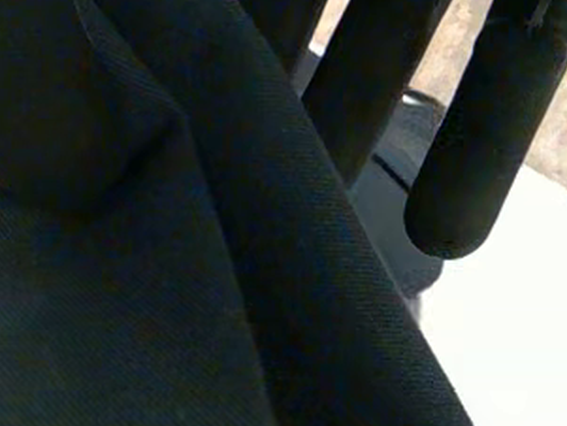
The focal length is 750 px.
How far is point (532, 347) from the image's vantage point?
385 mm

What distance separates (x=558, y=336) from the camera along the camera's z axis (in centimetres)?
40.7

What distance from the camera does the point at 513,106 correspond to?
0.13 m

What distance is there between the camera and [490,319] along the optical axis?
39.3cm

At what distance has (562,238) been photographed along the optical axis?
1.775 ft
